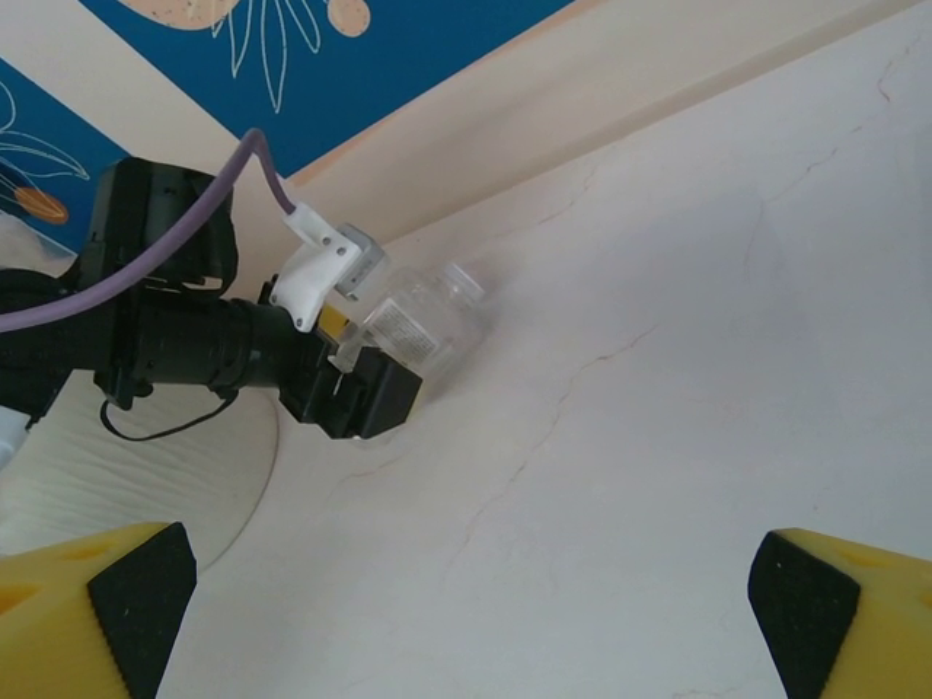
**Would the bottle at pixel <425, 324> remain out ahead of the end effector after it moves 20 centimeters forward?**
Yep

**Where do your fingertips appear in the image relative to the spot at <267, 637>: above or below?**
Above

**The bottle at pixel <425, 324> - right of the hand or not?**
Nope

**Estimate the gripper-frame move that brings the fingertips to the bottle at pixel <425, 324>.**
3.5 centimeters to the left, 11.9 centimeters down and 35.6 centimeters forward

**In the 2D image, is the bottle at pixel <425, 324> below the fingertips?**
Nope

